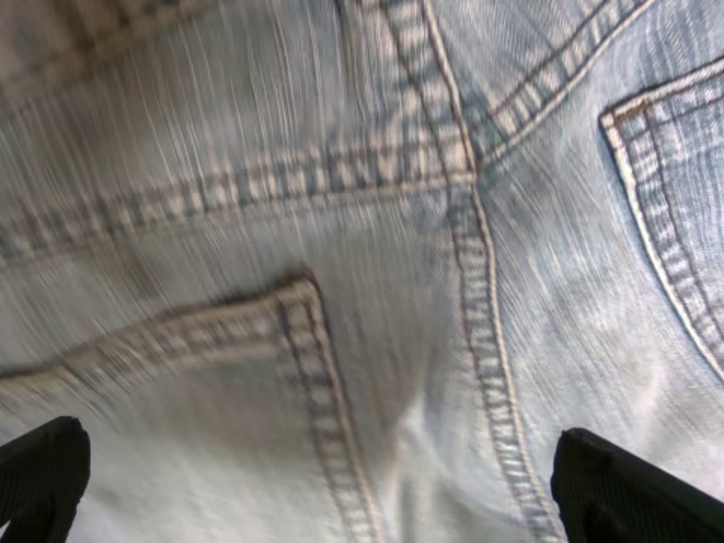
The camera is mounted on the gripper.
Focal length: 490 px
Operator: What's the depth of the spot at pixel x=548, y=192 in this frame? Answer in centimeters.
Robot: 13.7 centimeters
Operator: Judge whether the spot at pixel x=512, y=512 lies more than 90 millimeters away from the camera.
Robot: Yes
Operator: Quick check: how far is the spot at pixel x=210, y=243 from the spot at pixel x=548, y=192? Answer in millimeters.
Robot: 92 millimeters
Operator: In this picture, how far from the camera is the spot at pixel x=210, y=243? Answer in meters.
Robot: 0.125 meters
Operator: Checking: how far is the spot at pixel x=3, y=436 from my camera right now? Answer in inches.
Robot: 5.3 inches
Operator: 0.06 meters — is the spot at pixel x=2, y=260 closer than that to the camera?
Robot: No
